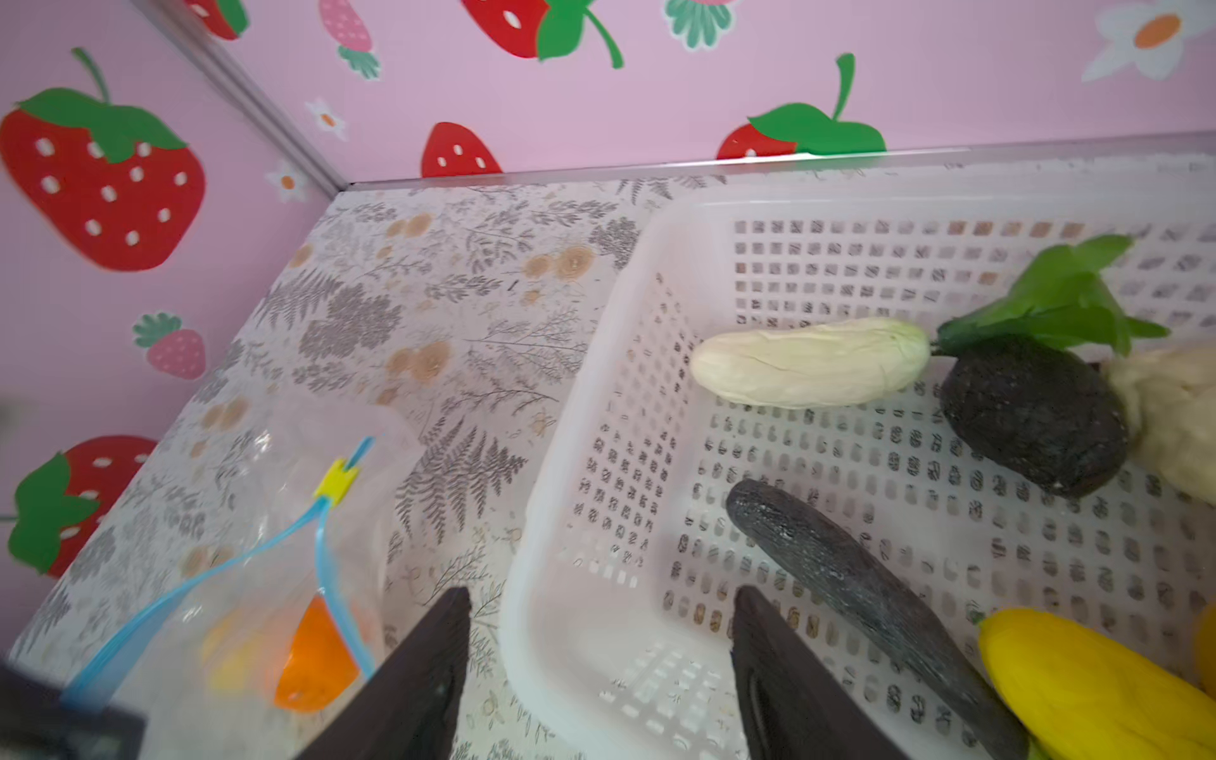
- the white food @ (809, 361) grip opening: 46 millimeters
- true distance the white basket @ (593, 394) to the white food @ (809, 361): 131 millimeters
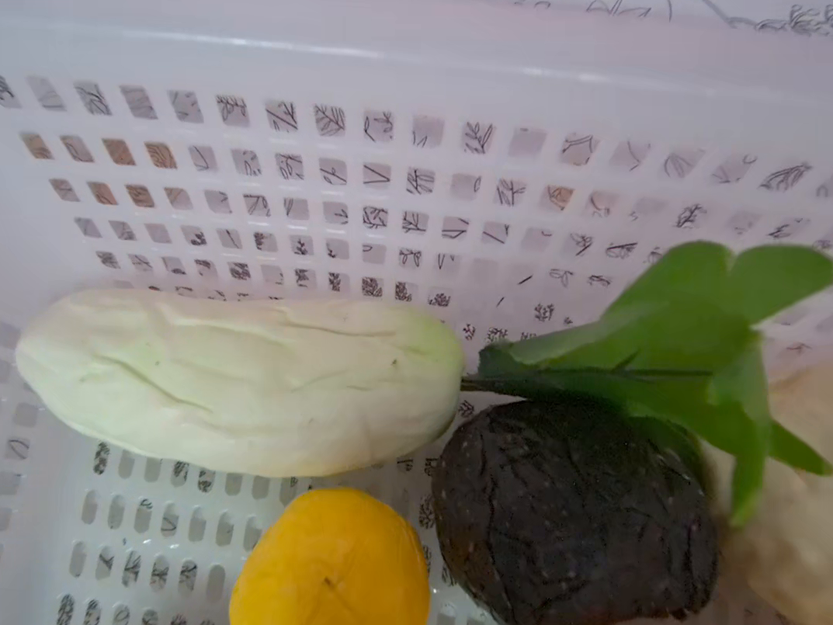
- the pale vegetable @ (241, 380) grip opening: 47 millimeters
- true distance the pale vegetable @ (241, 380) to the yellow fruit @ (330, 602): 58 millimeters
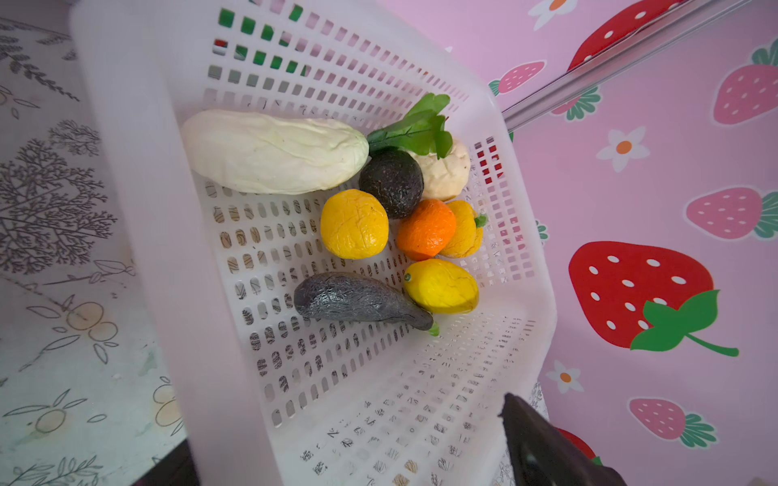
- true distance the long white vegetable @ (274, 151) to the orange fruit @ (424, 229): 143 millimeters
